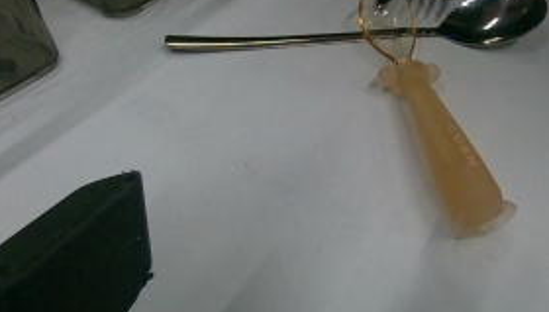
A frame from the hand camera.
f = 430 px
distance the translucent amber handle at (x=446, y=148) and the shiny steel spoon at (x=479, y=16)
Use centimetres. Number only. Answer: 9.5
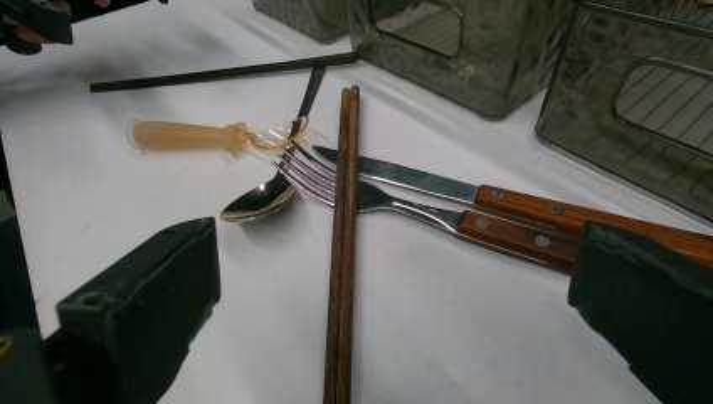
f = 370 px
distance the surface at (x=241, y=303) and the brown chopsticks at (x=342, y=244)
Use centimetres. Number only. Answer: 5.4
